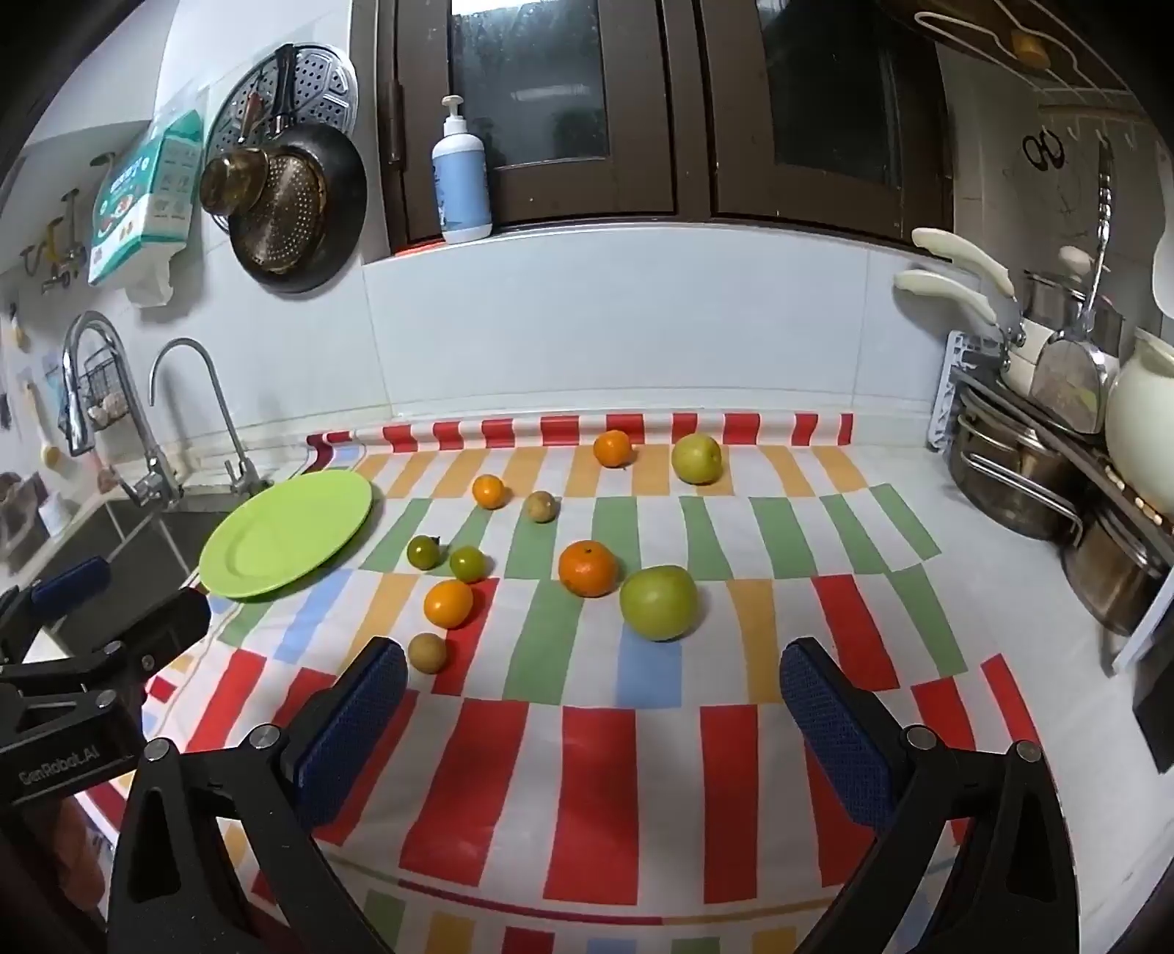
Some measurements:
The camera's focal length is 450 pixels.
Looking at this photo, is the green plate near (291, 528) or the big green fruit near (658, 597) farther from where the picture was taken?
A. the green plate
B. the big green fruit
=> A.
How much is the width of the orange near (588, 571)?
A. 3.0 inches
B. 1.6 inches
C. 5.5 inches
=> B.
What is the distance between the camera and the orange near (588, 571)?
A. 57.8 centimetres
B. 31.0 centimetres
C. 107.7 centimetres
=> B.
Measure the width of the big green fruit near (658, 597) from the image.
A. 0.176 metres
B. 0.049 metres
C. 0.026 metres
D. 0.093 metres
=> B.
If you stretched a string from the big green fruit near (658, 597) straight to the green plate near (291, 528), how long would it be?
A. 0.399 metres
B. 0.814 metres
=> A.
